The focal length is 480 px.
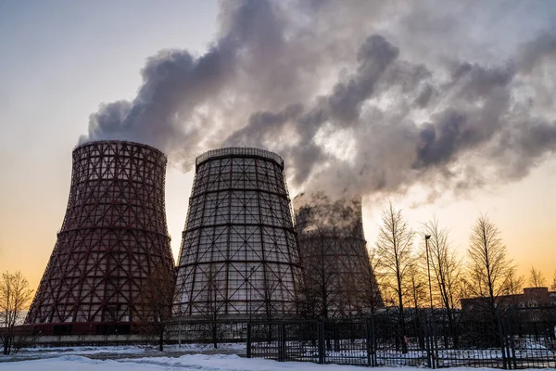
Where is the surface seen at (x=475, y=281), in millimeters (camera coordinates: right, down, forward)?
(13907, 6742, 33844)

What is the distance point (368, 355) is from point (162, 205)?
47.1m

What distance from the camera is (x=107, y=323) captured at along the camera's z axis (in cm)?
5131

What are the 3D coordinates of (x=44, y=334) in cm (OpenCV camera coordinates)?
(-2419, 1544, 4997)

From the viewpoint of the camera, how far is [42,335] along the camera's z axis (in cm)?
4941

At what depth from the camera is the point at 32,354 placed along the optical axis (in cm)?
3184

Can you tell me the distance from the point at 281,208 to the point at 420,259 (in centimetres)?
2348

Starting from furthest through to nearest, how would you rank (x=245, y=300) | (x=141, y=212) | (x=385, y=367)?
1. (x=141, y=212)
2. (x=245, y=300)
3. (x=385, y=367)

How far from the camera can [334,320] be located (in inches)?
817

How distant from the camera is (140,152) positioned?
195 feet

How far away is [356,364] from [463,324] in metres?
5.38

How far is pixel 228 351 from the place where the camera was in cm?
3170

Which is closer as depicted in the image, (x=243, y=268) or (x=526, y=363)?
(x=526, y=363)

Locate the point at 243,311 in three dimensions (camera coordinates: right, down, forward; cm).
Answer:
(-340, 1230, 4716)

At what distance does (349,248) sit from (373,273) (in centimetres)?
3421

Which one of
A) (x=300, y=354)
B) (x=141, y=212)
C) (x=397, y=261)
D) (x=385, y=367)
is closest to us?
(x=385, y=367)

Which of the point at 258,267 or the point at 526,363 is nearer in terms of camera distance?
the point at 526,363

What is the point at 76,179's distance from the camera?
57.6 meters

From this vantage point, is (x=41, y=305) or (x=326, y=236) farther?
(x=326, y=236)

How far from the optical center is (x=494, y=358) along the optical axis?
1967 cm

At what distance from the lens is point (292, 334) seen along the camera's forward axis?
22.1 meters

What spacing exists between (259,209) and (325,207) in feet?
41.8

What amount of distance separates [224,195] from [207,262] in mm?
7928
